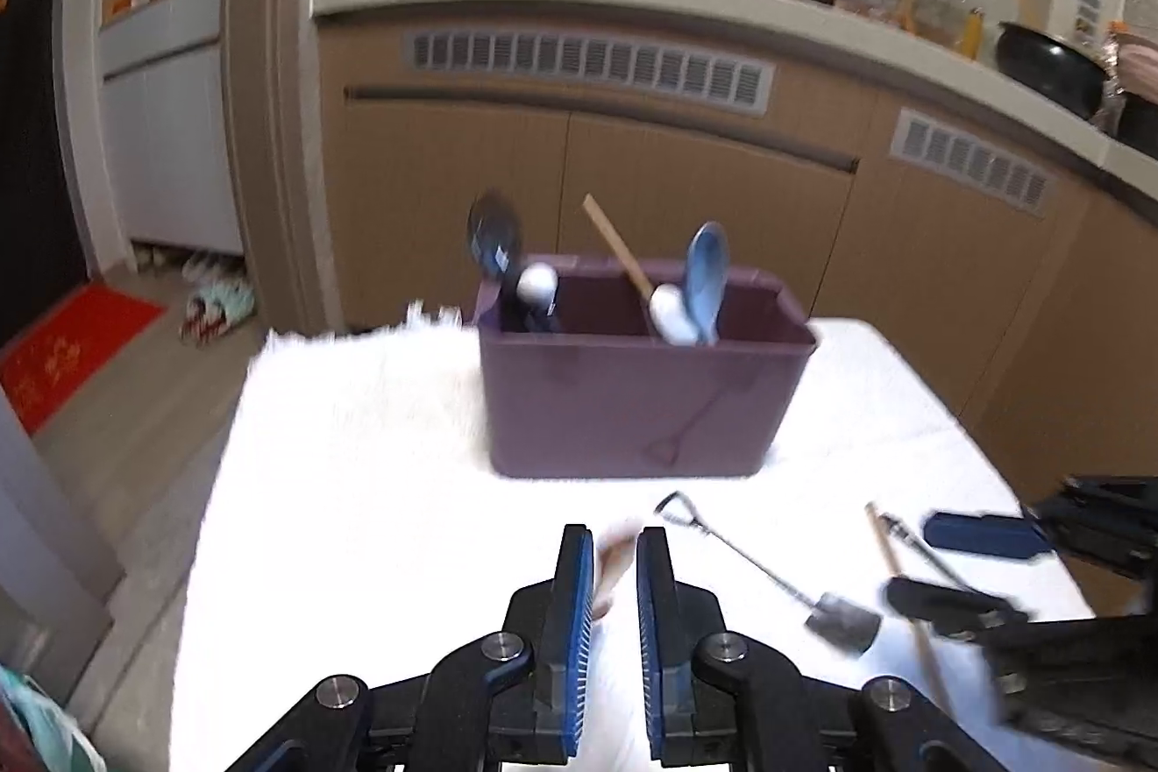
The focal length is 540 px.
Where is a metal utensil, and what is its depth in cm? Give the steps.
Pixel: (706, 266)
Edge pixels: (697, 328), (714, 222)
Size in the image = sqrt((714 - 697)^2 + (328 - 222)^2) = 107 px
True size: about 6.5 cm
Distance from the camera = focal length * true size / size in the image = 540 * 6.5 / 107 = 32.8 cm
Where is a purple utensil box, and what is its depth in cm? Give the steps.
Pixel: (599, 397)
Edge pixels: (481, 367), (804, 367)
Size in the image = 804 - 481 = 323 px
True size: about 17.8 cm
Distance from the camera = focal length * true size / size in the image = 540 * 17.8 / 323 = 29.8 cm
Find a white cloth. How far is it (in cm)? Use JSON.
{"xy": [365, 540], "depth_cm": 27.4}
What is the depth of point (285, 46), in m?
0.64
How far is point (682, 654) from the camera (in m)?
0.08
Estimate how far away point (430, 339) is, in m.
0.42
